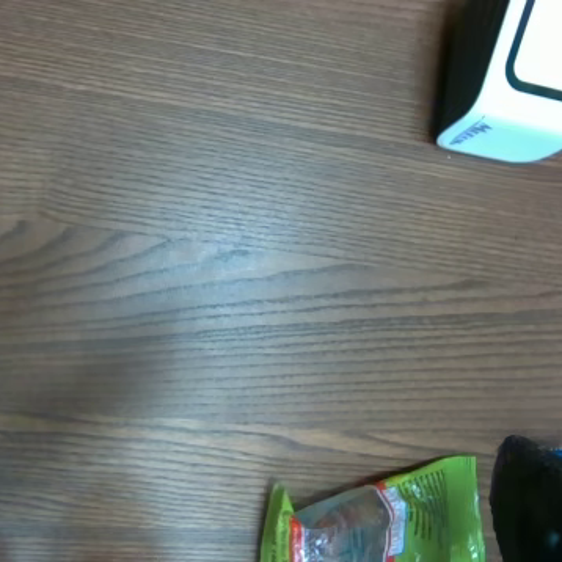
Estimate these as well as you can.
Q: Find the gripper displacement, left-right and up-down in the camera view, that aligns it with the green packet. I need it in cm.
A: 12.7 cm right and 22.9 cm down.
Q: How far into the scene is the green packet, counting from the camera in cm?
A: 35.0 cm.
